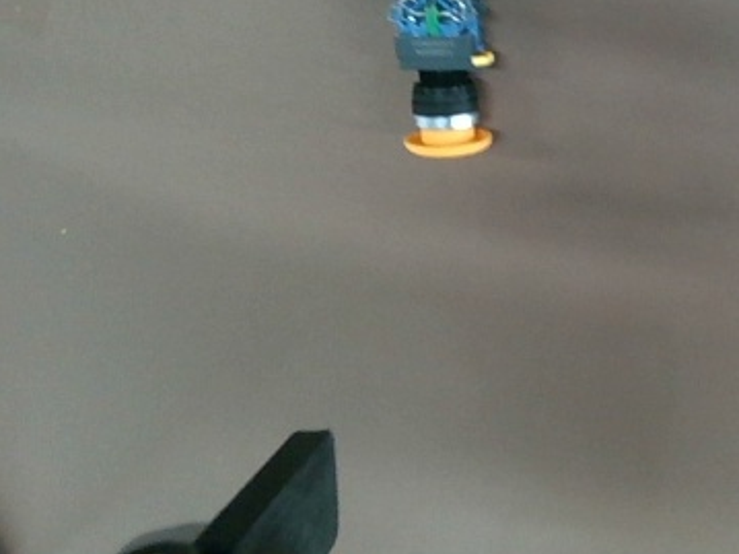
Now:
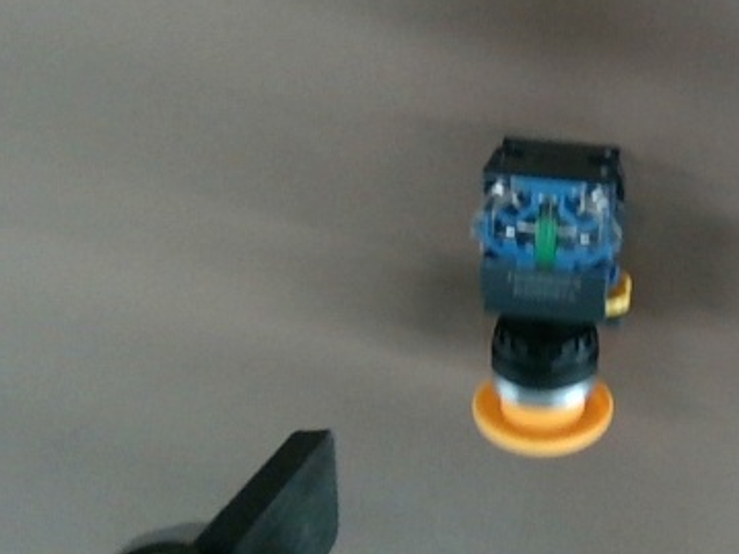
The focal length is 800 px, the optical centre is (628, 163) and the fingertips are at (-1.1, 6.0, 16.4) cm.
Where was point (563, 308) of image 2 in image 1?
[446, 61]
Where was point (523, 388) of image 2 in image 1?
[431, 118]
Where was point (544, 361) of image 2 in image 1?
[440, 98]
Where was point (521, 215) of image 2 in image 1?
[416, 5]
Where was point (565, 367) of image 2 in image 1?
[454, 102]
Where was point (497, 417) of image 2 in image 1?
[419, 142]
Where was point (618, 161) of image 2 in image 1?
out of view
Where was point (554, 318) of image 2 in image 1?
[442, 68]
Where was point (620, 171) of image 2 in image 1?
out of view
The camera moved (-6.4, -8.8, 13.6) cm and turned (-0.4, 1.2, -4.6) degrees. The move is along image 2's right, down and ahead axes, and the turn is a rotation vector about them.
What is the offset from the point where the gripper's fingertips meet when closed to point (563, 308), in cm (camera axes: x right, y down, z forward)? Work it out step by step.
Same point in image 1: (446, 61)
Lens distortion: small
Corrected for the turn = (446, 61) rotated by (0.4, -1.2, 4.6) degrees = (437, 40)
Parallax in y = 40 - 308 = -268 px
Pixels from centre = 40 - 163 = -123 px
Depth = (focal length * move down - pixels from centre * move ahead) / parallax = (800 * (-8.8) - (-123) * 13.6) / (-268) = (-7040 - (-1672.8)) / (-268) = -5367.2 / (-268) = 20.0 cm
Right of the camera = (x - centre x) * depth / focal length = (563 - 628) * 20.0 / 800 = -1.6 cm
Down from the camera = (y - centre y) * depth / focal length = (308 - 163) * 20.0 / 800 = 3.6 cm
Offset = (right, down, depth) - fingertips = (-1.6, 3.6, 20.0) - (-1.1, 6.0, 16.4) = (-0.5, -2.4, 3.6) cm
Between the fingers? no
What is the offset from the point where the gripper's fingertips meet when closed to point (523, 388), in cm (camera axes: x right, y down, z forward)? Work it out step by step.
Same point in image 1: (431, 118)
Lens distortion: small
Corrected for the turn = (431, 118) rotated by (0.4, -1.2, 4.6) degrees = (418, 96)
Parallax in y = 96 - 388 = -292 px
Pixels from centre = 96 - 163 = -67 px
Depth = (focal length * move down - pixels from centre * move ahead) / parallax = (800 * (-8.8) - (-67) * 13.6) / (-292) = (-7040 - (-911.2)) / (-292) = -6128.8 / (-292) = 21.0 cm
Right of the camera = (x - centre x) * depth / focal length = (523 - 628) * 21.0 / 800 = -2.8 cm
Down from the camera = (y - centre y) * depth / focal length = (388 - 163) * 21.0 / 800 = 5.9 cm
Offset = (right, down, depth) - fingertips = (-2.8, 5.9, 21.0) - (-1.1, 6.0, 16.4) = (-1.7, -0.1, 4.6) cm
Between the fingers? no
